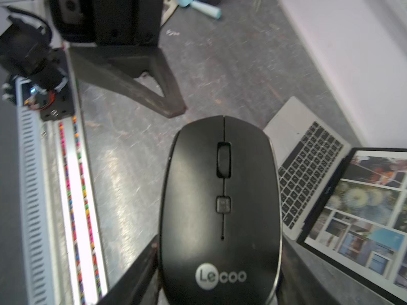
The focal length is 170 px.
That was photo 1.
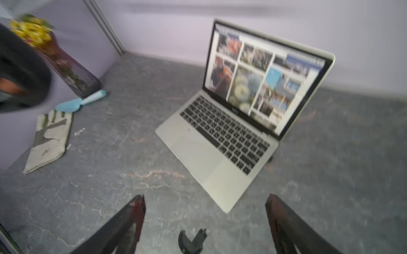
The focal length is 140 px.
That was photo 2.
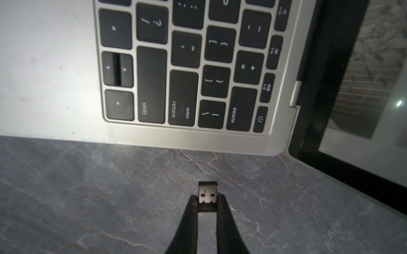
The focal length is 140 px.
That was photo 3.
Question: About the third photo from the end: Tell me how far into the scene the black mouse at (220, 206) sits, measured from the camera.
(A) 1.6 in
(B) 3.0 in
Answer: B

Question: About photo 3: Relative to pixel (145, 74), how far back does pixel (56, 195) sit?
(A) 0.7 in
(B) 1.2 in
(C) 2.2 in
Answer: B

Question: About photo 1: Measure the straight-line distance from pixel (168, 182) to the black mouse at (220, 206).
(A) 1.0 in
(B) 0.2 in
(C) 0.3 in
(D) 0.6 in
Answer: A

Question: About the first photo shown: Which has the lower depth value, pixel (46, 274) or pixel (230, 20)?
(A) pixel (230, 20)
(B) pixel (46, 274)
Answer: B

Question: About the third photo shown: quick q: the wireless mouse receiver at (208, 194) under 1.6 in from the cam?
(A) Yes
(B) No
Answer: B

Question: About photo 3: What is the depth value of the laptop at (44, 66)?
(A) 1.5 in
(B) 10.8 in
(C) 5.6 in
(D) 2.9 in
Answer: D

